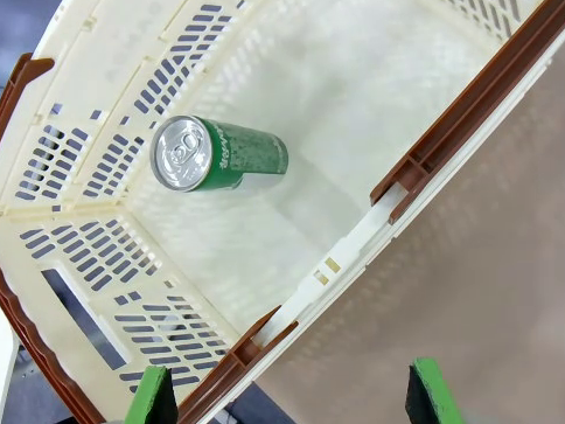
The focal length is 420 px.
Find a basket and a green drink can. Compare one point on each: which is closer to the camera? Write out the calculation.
Basket: pixel (118, 275), depth ≈ 36.8 cm
Green drink can: pixel (197, 154), depth ≈ 26.5 cm
Compare the depths: 26.5 < 36.8
Answer: green drink can
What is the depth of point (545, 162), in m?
0.301
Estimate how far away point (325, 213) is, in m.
0.376
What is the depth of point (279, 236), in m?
0.394
